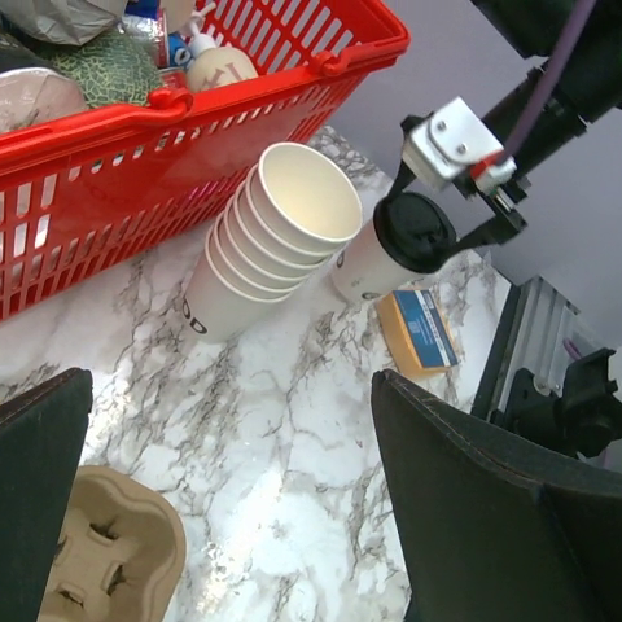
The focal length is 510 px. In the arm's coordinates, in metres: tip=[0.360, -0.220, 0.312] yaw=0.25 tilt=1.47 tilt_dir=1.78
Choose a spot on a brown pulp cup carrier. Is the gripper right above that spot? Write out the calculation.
Brown pulp cup carrier: pixel (122, 547)
Where the gripper would land: (88, 535)
Error right in the picture ≈ 0.025 m
Error up in the picture ≈ -0.006 m
Picture right, in the arm's axes = (cos(yaw), sin(yaw)) = (cos(0.25), sin(0.25)) = (0.969, 0.247)
Picture up, in the arm's axes = (-sin(yaw), cos(yaw)) = (-0.247, 0.969)
Move = error right * picture right + error up * picture up = 0.025 * (0.969, 0.247) + (-0.006) * (-0.247, 0.969) = (0.026, 0.000) m
New position = tip + move = (0.360, -0.220) + (0.026, 0.000) = (0.386, -0.220) m
Length of the move = sqrt(0.026^2 + 0.000^2) = 0.026 m
Lined up (within 0.02 m)? 0.026 >= 0.02, so no
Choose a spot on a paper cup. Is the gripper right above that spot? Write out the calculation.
Paper cup: pixel (257, 227)
Where the gripper would land: (88, 535)
Error right in the picture ≈ 0.061 m
Error up in the picture ≈ 0.181 m
Picture right, in the arm's axes = (cos(yaw), sin(yaw)) = (cos(0.25), sin(0.25)) = (0.969, 0.247)
Picture up, in the arm's axes = (-sin(yaw), cos(yaw)) = (-0.247, 0.969)
Move = error right * picture right + error up * picture up = 0.061 * (0.969, 0.247) + 0.181 * (-0.247, 0.969) = (0.014, 0.190) m
New position = tip + move = (0.360, -0.220) + (0.014, 0.190) = (0.374, -0.030) m
Length of the move = sqrt(0.014^2 + 0.190^2) = 0.191 m
Lined up (within 0.02 m)? 0.191 >= 0.02, so no
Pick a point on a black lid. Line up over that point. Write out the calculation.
Black lid: pixel (416, 232)
Where the gripper would land: (88, 535)
Error right in the picture ≈ 0.240 m
Error up in the picture ≈ 0.266 m
Picture right, in the arm's axes = (cos(yaw), sin(yaw)) = (cos(0.25), sin(0.25)) = (0.969, 0.247)
Picture up, in the arm's axes = (-sin(yaw), cos(yaw)) = (-0.247, 0.969)
Move = error right * picture right + error up * picture up = 0.240 * (0.969, 0.247) + 0.266 * (-0.247, 0.969) = (0.167, 0.317) m
New position = tip + move = (0.360, -0.220) + (0.167, 0.317) = (0.527, 0.097) m
Length of the move = sqrt(0.167^2 + 0.317^2) = 0.358 m
Lined up already (within 0.02 m)? 0.358 >= 0.02, so no
